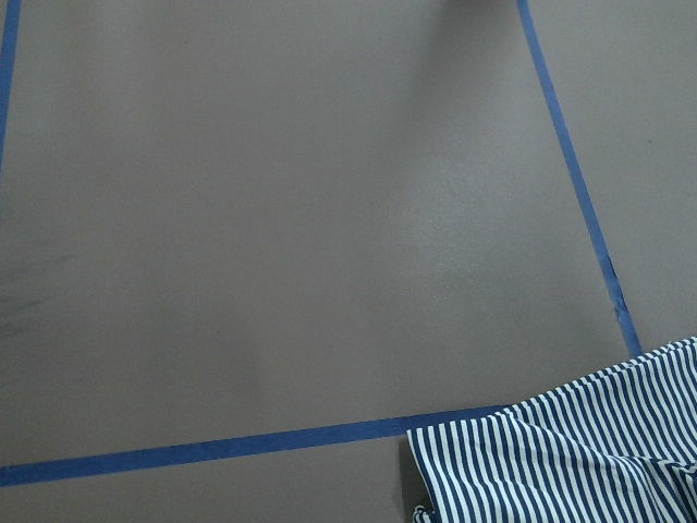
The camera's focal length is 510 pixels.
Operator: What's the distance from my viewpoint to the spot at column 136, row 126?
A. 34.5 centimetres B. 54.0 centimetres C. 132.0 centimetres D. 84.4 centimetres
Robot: A.
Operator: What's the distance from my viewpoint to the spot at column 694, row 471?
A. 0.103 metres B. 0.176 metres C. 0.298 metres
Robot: C.
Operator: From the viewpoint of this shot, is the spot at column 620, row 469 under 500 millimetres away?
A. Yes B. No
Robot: A.
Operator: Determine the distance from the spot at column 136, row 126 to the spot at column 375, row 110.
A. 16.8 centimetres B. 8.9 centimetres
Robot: A.
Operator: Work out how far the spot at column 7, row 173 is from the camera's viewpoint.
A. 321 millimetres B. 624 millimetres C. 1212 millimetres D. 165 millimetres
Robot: A.
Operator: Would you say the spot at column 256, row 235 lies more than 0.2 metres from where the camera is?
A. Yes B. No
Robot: A.
